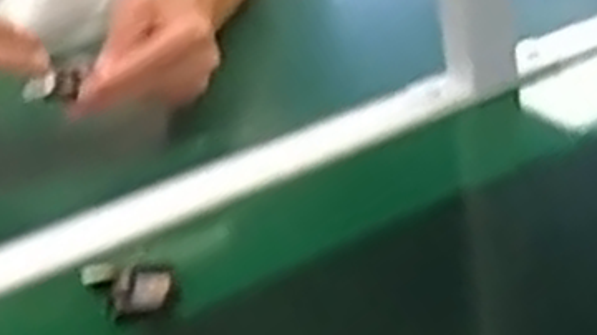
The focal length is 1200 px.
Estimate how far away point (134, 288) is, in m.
0.69
